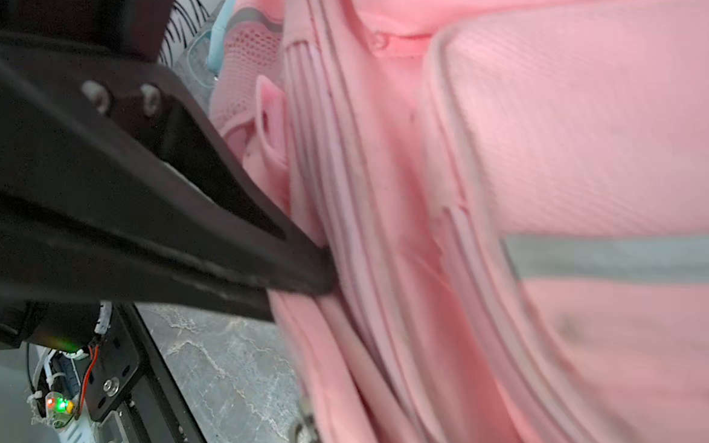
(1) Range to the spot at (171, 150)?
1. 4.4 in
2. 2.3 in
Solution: 1. 4.4 in
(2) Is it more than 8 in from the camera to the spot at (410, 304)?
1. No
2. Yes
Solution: 1. No
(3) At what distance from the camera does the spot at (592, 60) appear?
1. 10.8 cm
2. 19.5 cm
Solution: 1. 10.8 cm
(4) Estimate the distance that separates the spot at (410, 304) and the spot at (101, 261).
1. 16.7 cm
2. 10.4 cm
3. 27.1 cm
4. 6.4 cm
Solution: 4. 6.4 cm
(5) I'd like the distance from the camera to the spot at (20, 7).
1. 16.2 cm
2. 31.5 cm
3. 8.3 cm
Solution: 3. 8.3 cm
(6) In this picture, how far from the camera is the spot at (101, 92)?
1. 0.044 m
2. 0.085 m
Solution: 2. 0.085 m
